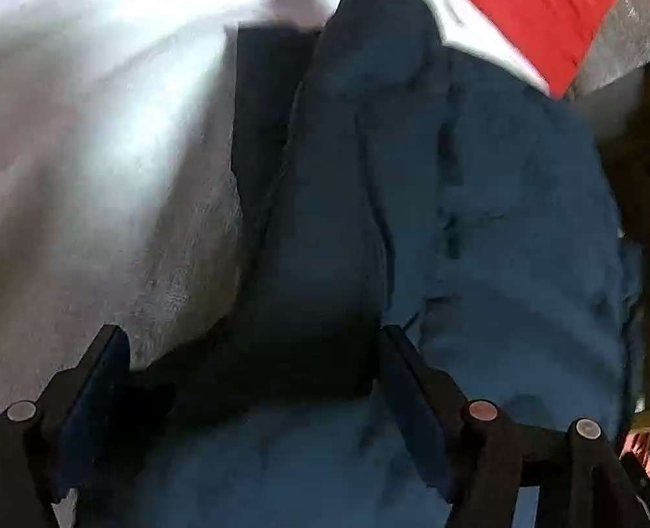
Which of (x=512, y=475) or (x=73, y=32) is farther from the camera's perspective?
(x=73, y=32)

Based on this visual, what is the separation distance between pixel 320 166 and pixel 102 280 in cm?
8.3

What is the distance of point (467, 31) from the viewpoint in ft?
1.297

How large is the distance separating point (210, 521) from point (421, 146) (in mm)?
149

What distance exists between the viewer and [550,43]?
558 millimetres

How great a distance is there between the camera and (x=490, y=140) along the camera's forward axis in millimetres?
191

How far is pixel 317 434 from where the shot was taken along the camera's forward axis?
11.0cm

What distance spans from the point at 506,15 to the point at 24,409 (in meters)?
0.719

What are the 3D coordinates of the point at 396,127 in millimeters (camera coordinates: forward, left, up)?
(145, -29, 51)

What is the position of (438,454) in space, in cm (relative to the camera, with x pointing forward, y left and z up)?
(7.6, -2.6, -4.0)

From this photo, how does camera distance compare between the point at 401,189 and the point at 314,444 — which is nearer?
the point at 314,444

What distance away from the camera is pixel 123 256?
0.413 ft

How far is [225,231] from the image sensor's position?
6.00 inches

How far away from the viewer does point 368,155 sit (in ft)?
0.438

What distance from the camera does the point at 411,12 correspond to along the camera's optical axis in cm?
15.7

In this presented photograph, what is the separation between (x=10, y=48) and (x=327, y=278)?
0.527 ft

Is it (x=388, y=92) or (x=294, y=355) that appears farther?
(x=388, y=92)

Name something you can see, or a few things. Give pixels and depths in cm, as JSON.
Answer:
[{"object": "dark navy jacket", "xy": [476, 204], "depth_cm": 17.8}]
